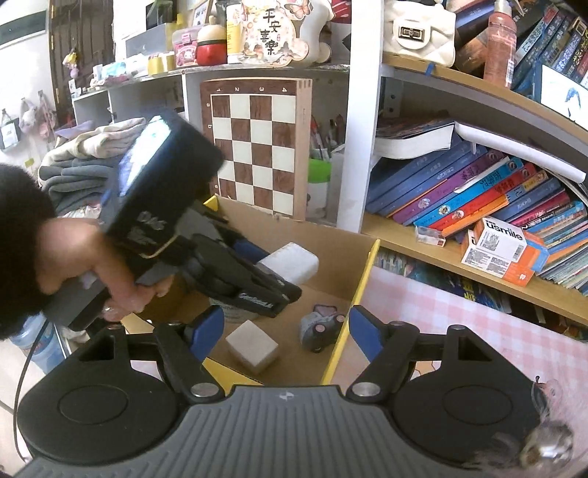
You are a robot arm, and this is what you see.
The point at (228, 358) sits 311 mm from the camera.
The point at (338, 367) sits 305 mm from the camera.
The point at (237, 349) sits 291 mm from the camera.
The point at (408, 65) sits 273 mm from the camera.
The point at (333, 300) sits 387 mm from the camera.
